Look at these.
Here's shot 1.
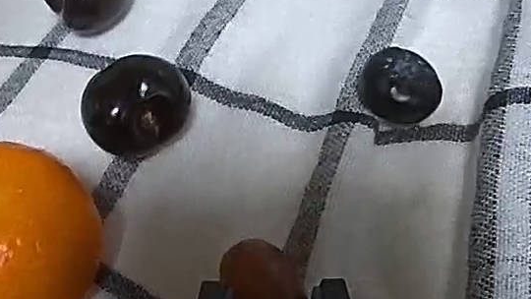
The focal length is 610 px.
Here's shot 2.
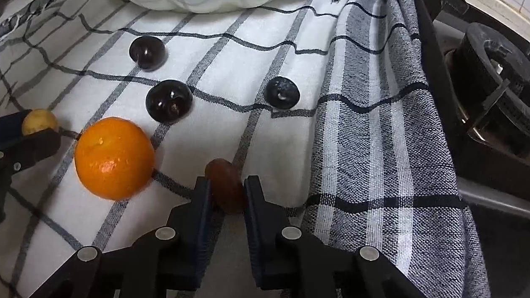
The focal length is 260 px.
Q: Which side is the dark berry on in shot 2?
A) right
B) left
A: B)
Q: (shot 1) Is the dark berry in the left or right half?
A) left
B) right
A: A)
